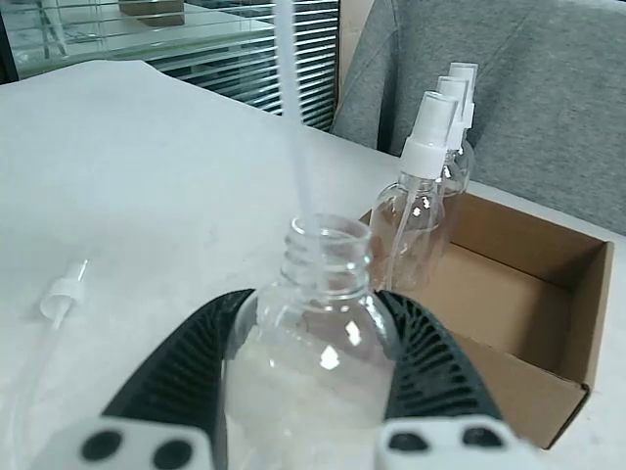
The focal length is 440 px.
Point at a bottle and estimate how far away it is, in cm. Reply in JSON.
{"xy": [314, 347], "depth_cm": 12.1}
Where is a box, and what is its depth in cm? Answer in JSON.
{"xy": [518, 288], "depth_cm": 32.4}
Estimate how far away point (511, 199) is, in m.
0.439
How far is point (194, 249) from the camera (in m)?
0.333
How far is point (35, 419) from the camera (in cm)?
21.8
